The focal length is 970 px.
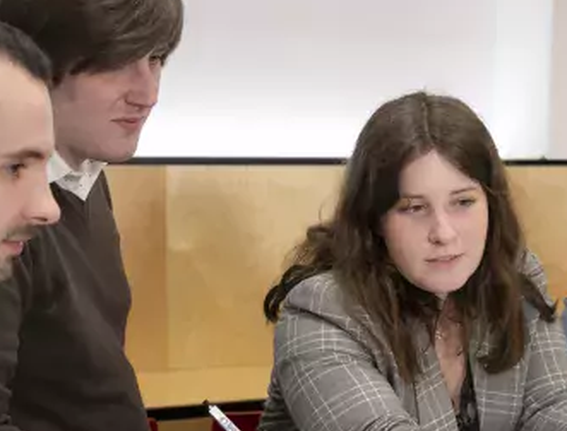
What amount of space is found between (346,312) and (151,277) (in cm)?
168

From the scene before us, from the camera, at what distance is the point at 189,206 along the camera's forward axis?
3.03 metres

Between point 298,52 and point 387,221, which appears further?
point 298,52

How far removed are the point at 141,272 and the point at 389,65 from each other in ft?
4.09

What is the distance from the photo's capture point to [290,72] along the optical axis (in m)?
3.48

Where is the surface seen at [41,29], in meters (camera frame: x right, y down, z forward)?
(-0.34, -0.26, 1.38)

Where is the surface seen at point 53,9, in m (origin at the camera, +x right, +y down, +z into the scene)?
(-0.32, -0.29, 1.37)

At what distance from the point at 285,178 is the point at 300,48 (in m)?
0.59

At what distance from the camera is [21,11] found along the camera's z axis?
1383mm

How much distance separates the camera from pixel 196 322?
3065 mm

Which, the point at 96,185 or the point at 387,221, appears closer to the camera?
the point at 387,221

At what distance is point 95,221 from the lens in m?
1.70

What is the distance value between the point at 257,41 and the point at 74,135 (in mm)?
2038

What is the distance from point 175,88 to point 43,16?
1.96 meters

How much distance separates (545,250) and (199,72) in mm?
1352

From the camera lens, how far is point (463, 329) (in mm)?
1524

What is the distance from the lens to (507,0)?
3.66 metres

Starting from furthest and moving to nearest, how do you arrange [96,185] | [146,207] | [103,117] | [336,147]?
[336,147] > [146,207] > [96,185] > [103,117]

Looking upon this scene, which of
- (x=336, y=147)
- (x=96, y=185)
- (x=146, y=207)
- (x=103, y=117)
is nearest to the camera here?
(x=103, y=117)

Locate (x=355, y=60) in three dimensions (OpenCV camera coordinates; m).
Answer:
(0.26, -0.56, 3.55)

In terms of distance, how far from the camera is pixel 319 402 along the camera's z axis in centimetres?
134

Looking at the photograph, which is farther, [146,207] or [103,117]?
[146,207]

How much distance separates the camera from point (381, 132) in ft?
5.01
